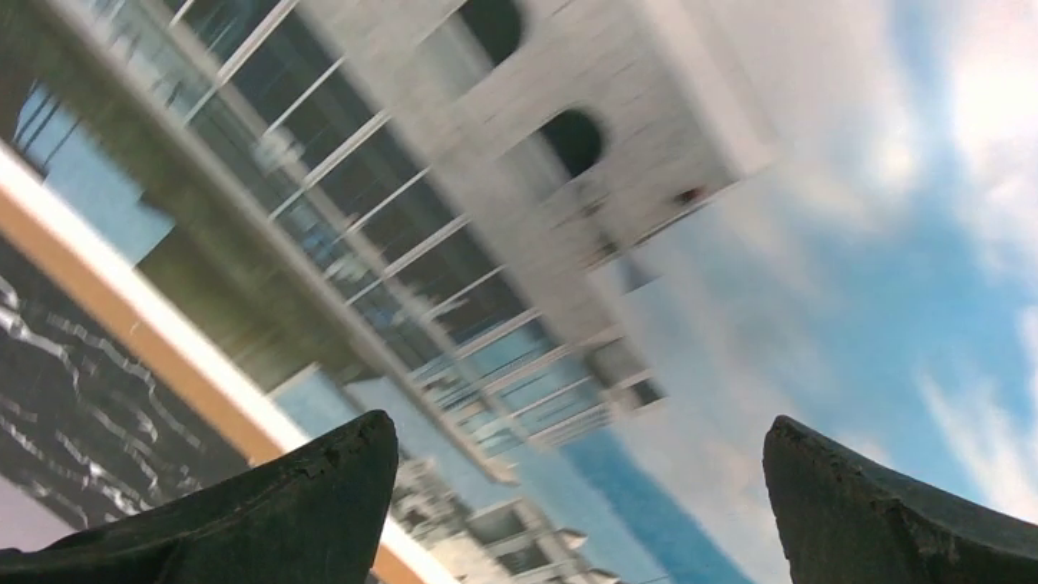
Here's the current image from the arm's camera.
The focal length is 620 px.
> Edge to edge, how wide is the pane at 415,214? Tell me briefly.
Roughly 1.5 cm.
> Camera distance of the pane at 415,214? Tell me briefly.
It's 19.3 cm away.
